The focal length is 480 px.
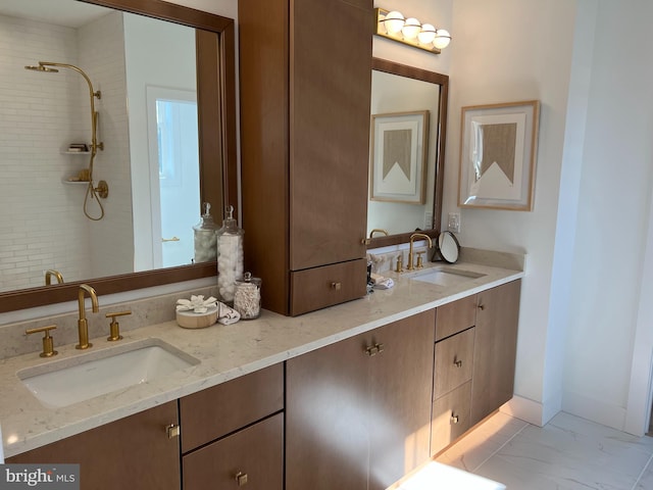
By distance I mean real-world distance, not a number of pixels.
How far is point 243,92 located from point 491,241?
178 centimetres

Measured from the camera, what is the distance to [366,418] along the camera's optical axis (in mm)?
1868

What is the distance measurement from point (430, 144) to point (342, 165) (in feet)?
3.90

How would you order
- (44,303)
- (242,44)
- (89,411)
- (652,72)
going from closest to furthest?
(89,411) < (44,303) < (242,44) < (652,72)

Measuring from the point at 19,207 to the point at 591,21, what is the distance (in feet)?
9.40

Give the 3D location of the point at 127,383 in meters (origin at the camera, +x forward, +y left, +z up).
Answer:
(1.54, 0.64, -0.44)

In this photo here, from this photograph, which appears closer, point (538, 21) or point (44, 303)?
point (44, 303)

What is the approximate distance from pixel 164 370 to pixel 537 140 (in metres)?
2.21

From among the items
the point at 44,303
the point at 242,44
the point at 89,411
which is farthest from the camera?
the point at 242,44

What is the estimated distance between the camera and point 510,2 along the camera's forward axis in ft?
8.88

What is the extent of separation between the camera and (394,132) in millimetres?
2643

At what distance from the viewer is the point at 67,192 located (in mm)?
1531

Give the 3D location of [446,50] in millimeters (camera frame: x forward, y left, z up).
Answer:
(2934, -728, 1181)

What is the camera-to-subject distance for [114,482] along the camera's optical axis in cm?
117

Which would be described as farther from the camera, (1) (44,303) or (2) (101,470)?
(1) (44,303)

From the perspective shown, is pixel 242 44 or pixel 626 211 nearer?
pixel 242 44

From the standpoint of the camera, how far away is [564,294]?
2859 mm

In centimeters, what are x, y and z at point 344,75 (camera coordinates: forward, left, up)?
(188, -7, 66)

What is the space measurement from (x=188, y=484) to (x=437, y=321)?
127 cm

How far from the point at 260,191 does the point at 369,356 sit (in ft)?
2.48

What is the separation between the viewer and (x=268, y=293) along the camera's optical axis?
74.7 inches

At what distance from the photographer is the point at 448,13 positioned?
9.52ft

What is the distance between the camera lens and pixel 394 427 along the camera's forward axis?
2018mm
